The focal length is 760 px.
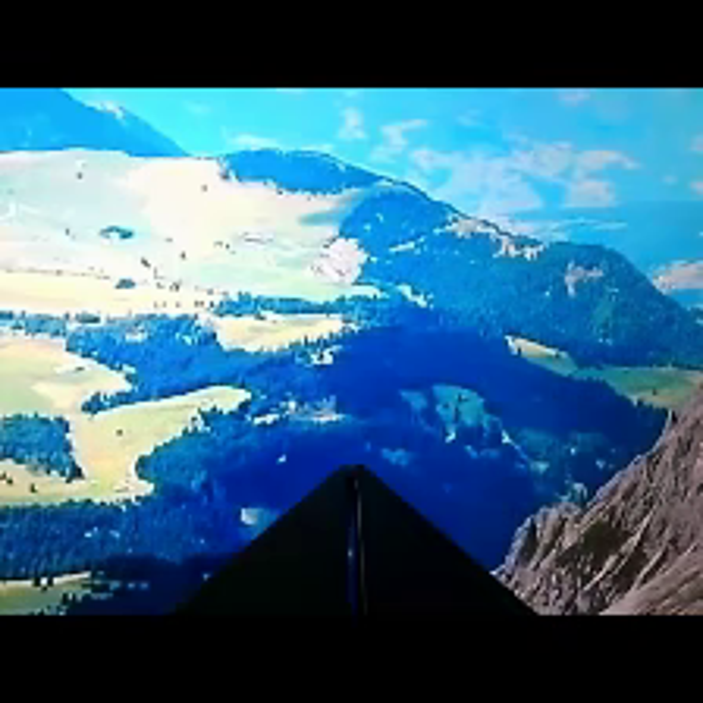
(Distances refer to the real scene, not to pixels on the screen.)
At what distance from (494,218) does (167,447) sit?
176 mm

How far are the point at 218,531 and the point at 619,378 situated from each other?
0.636ft

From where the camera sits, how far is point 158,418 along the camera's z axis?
0.316 meters

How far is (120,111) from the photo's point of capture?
321mm

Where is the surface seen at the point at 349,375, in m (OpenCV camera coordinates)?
(0.010, 0.005, 0.329)

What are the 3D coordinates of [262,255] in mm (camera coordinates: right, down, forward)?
(-28, -47, 326)

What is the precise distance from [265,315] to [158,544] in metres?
0.106

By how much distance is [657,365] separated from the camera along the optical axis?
0.349 m

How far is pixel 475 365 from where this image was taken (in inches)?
13.30

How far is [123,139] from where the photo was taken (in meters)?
0.321

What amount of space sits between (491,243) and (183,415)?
0.156 m

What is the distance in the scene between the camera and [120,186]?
0.320 m

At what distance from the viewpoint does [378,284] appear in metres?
0.333

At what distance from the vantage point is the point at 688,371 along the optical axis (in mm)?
351

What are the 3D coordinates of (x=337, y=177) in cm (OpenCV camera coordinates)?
(0.4, -8.3, 33.2)

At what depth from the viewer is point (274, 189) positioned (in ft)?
1.077

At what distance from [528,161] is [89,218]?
19.6cm

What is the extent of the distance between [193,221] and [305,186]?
0.169ft
